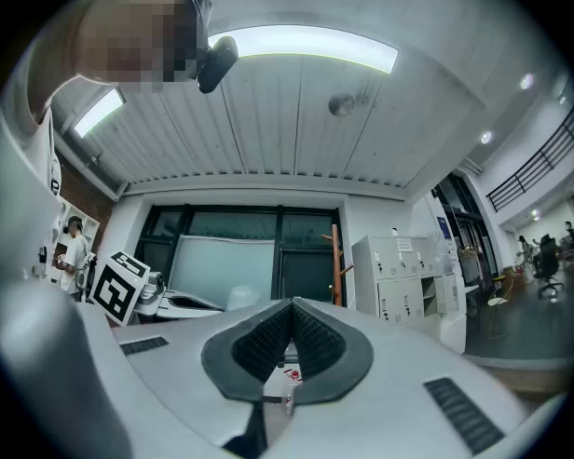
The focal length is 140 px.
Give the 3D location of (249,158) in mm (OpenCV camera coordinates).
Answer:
(-519, -963, 1765)

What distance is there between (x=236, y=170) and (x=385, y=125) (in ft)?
6.70

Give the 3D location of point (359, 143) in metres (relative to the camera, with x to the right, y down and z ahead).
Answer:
(0.867, -1.042, 1.422)

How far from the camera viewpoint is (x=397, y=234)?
4.278ft

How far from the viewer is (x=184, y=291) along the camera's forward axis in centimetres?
170.6

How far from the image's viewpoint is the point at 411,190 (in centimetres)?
183.0

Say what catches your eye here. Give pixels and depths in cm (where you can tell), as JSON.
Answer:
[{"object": "coat stand", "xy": [334, 264]}, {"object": "lockers", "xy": [402, 276], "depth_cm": 109.1}]

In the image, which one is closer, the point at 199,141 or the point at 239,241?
the point at 199,141

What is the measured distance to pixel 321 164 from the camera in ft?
5.91

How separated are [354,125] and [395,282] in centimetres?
167.9

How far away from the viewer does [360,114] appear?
1.09 meters

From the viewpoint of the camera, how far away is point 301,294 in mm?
1863

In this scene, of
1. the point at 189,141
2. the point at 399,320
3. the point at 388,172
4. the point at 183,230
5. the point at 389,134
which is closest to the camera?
the point at 399,320

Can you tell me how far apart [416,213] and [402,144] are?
51.98 inches

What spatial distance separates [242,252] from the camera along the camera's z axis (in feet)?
6.45

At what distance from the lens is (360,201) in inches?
78.17

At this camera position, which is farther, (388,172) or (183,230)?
(183,230)

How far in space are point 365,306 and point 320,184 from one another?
5.471 ft
